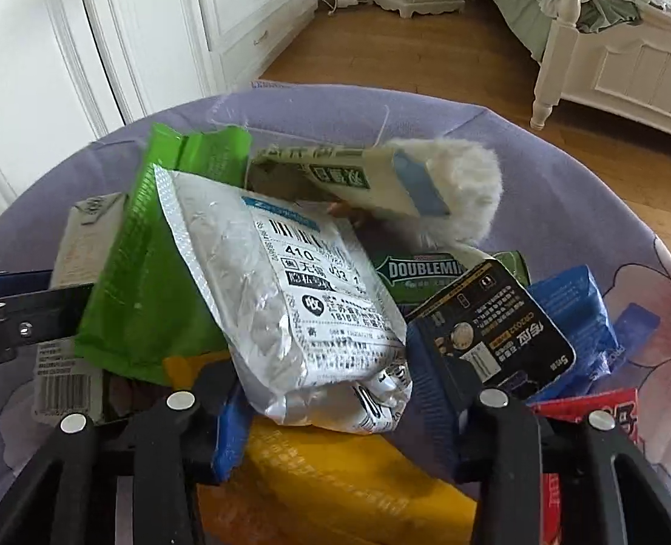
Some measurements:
What's the extra depth of the spot at 443,144 beyond the black battery card at pixel 492,337? Answer: 26 millimetres
Please verify whether the lens is less than 300 millimetres from the Doublemint pack at pixel 420,267. Answer: yes
what depth is the carton at pixel 86,227 at Answer: 160 millimetres
Depth-wise, which is further back, the blue packet at pixel 571,312 or the silver foil pouch at pixel 286,282? Answer: the blue packet
So how far away from us is the pale green box at pixel 347,179 in this picture? Answer: 167 millimetres
